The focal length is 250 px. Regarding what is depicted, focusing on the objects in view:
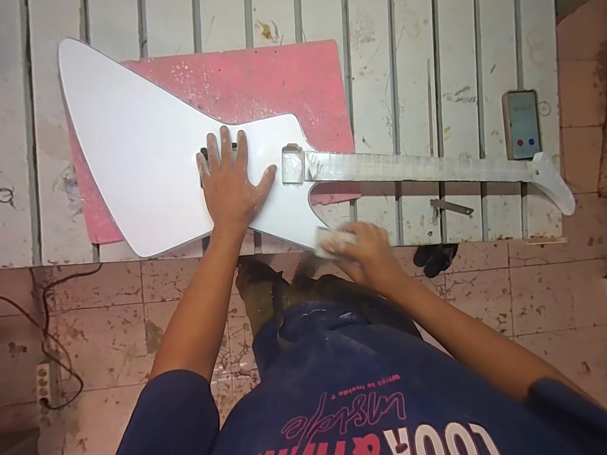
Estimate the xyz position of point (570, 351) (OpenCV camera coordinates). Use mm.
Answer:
(1532, 710, 1460)

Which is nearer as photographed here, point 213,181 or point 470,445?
point 470,445

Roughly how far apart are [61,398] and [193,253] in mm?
1324

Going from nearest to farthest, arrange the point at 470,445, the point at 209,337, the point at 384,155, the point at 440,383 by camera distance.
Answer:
the point at 470,445, the point at 440,383, the point at 209,337, the point at 384,155

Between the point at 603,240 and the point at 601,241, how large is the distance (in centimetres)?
1.2

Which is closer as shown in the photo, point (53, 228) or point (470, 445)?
point (470, 445)

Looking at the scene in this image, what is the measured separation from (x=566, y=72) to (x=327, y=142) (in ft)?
6.307

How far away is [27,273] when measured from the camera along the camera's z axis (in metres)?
1.190

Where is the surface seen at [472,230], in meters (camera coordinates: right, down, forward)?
(0.384, 0.007, 0.580)

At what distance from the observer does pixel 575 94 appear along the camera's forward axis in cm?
145.7

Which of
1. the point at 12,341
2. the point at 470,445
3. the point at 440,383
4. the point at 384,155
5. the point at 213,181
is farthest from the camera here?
the point at 12,341

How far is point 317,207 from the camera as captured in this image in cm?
54.6

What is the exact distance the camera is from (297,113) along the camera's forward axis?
1.723 feet

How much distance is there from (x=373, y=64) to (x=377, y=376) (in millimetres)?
591

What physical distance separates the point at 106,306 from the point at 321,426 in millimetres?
1397

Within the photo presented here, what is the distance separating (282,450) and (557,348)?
1.951 meters

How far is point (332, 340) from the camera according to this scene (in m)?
0.367

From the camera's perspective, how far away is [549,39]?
59.7 centimetres

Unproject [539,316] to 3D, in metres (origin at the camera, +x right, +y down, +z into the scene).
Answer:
(1.341, 0.505, 1.448)

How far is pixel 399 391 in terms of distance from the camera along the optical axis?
261 millimetres

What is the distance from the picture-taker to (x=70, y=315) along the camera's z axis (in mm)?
1212

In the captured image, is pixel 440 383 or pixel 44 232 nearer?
pixel 440 383

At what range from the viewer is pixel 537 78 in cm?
58.6
